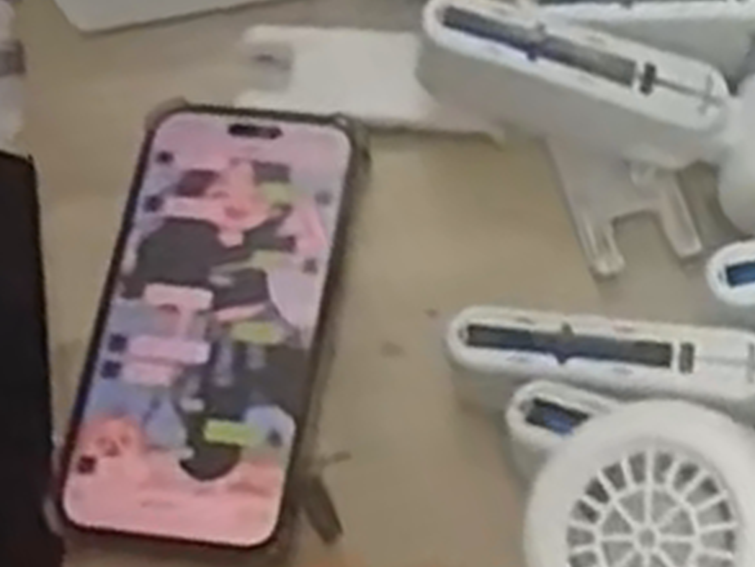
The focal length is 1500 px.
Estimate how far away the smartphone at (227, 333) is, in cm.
51.6
